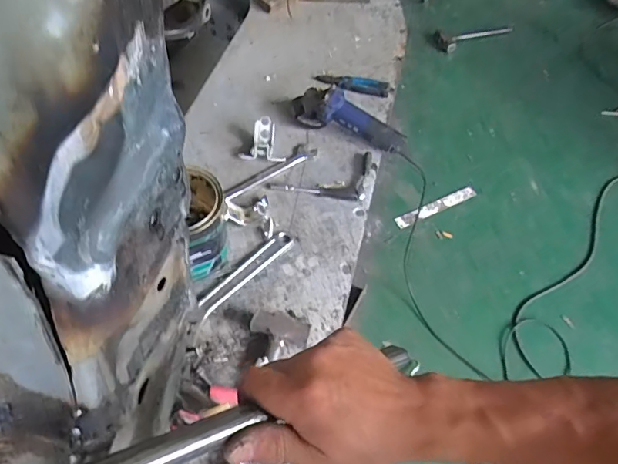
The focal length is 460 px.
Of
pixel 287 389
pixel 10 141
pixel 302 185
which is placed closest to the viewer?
pixel 10 141

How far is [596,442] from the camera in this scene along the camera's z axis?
0.969ft

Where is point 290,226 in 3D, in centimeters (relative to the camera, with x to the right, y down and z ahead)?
(-3.9, -1.3, 100.3)

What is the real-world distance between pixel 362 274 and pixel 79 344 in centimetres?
136.8

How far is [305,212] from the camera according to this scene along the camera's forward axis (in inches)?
40.20

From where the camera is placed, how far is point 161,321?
317mm

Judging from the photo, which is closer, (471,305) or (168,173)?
(168,173)

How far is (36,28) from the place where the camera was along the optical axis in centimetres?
13.9

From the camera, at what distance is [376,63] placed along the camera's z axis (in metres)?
1.356

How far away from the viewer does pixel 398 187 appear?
1788 mm

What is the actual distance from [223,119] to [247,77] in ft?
0.647

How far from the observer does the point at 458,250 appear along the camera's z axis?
162.7 centimetres

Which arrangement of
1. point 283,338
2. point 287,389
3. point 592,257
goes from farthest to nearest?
point 592,257 > point 283,338 > point 287,389

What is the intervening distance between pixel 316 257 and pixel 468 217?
94.6cm

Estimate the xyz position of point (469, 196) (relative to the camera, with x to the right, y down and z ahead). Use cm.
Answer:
(61.3, -13.4, 176.8)

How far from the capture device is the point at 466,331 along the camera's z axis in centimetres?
146.0

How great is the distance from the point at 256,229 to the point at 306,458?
2.359 ft

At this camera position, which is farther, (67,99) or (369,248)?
(369,248)

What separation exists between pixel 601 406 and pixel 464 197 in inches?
60.91

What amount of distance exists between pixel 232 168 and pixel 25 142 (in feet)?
3.115

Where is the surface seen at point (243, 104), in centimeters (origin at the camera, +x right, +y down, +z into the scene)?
(-17.2, -33.8, 122.8)

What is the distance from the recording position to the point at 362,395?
30.3cm

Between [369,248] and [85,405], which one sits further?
[369,248]
